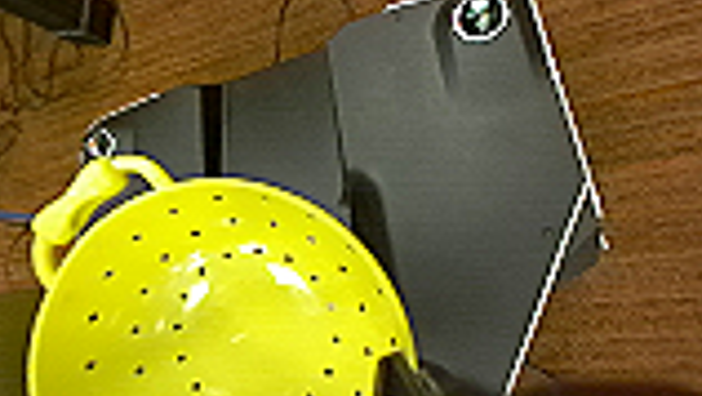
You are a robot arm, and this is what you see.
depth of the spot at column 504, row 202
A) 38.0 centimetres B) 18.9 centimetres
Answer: A) 38.0 centimetres
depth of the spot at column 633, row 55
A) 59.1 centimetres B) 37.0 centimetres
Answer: A) 59.1 centimetres
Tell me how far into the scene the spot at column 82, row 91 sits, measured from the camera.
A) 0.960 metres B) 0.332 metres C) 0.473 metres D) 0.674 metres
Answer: A) 0.960 metres
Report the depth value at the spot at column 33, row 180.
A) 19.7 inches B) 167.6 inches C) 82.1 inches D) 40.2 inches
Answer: D) 40.2 inches
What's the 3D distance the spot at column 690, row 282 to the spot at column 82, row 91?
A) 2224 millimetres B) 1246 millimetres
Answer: B) 1246 millimetres
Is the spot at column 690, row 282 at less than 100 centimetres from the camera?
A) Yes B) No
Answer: A) Yes
